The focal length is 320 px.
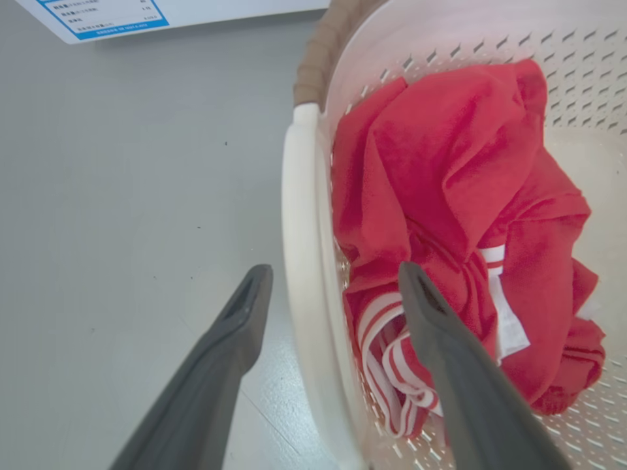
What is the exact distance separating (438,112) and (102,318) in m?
0.265

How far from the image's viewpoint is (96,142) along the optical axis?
259 millimetres

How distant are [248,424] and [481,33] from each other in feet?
0.913

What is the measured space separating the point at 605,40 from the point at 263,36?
0.750 feet

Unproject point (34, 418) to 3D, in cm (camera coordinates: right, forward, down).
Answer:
(-20.5, 24.5, 13.6)

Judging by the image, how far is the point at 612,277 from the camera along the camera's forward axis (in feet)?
0.752

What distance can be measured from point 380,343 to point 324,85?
4.68 inches

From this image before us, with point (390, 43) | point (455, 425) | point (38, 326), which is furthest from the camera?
point (38, 326)

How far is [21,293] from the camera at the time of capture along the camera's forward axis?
0.254m

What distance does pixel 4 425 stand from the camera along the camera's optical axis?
24.8cm

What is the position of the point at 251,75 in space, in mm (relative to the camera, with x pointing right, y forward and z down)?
(-49, 254, -127)

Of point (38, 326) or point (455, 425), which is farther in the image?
point (38, 326)

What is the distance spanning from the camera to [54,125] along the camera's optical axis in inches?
10.32

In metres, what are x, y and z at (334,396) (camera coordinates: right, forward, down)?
(0.006, 0.087, 0.044)

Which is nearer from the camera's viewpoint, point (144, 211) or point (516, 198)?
point (516, 198)

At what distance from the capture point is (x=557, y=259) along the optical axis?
6.25 inches

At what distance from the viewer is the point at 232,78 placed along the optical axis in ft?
0.837

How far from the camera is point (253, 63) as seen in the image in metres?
0.254

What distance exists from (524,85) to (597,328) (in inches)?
5.90

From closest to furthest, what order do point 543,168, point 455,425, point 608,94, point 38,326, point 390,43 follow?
point 455,425
point 390,43
point 543,168
point 608,94
point 38,326

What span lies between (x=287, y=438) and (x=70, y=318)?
182 mm

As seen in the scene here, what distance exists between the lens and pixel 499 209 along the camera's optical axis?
0.150m

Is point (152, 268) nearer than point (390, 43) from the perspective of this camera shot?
No
